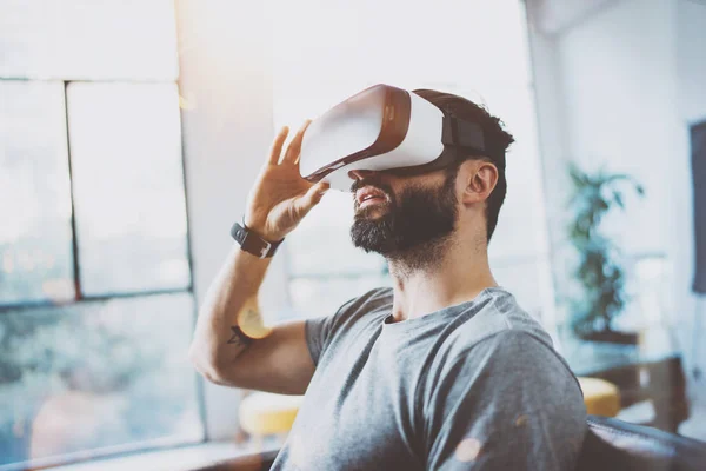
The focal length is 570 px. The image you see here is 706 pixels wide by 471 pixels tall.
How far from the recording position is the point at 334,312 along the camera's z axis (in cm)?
112

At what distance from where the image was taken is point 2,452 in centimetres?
286

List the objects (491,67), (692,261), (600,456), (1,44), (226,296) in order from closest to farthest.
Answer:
(600,456) → (226,296) → (1,44) → (692,261) → (491,67)

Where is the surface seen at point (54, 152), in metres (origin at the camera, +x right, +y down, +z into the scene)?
(-1.49, -0.42, 2.85)

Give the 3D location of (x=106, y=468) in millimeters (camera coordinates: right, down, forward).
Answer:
(-1246, 1175, 2875)

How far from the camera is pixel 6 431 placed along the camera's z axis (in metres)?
2.84

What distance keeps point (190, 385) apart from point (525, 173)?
274 centimetres

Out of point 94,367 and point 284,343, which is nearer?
point 284,343

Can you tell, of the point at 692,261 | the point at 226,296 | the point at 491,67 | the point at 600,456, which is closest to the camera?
the point at 600,456

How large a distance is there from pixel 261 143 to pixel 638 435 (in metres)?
2.69

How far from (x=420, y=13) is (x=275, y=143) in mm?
2885

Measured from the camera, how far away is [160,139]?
301 cm

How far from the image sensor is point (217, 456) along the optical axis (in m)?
2.89

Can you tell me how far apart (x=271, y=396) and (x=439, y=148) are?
1.90 m

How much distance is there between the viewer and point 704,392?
3.31m

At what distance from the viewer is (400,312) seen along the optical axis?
0.98 metres

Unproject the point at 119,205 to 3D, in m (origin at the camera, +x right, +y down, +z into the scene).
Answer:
(-1.22, -0.16, 2.97)

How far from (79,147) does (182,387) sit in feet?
4.53

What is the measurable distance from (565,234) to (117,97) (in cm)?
315

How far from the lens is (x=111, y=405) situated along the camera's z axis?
118 inches

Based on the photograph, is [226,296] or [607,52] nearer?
[226,296]

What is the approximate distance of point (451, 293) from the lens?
0.92 meters

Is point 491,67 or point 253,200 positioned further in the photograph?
point 491,67
